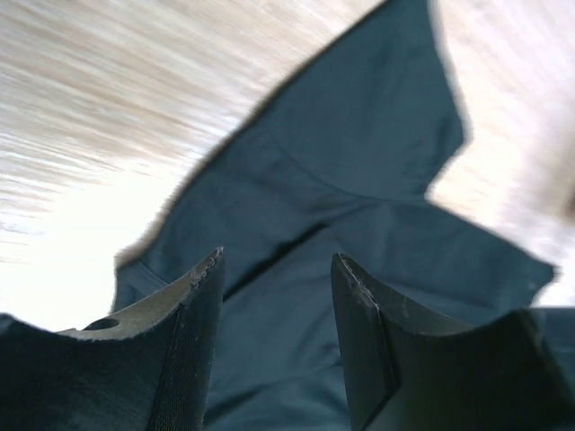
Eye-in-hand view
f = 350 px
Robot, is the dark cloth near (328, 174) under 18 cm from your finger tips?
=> Yes
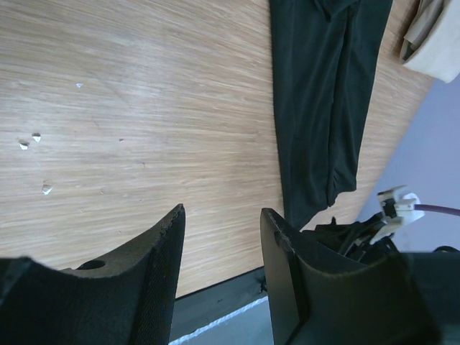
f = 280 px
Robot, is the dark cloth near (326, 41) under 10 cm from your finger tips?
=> No
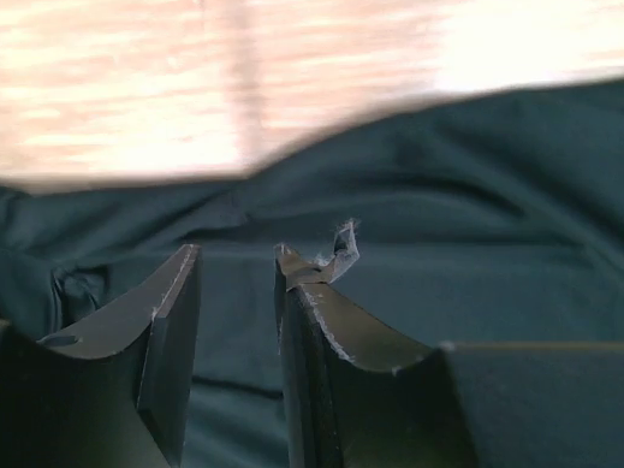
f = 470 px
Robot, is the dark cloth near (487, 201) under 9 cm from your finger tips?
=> No
